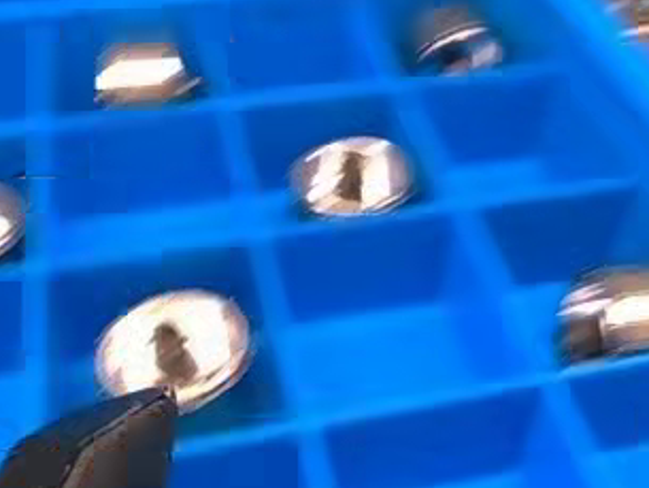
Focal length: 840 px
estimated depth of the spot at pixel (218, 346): 19.6 cm.
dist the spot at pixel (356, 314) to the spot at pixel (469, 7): 12.2 cm.
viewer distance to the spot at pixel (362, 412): 17.3 cm.
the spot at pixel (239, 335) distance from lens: 20.0 cm.
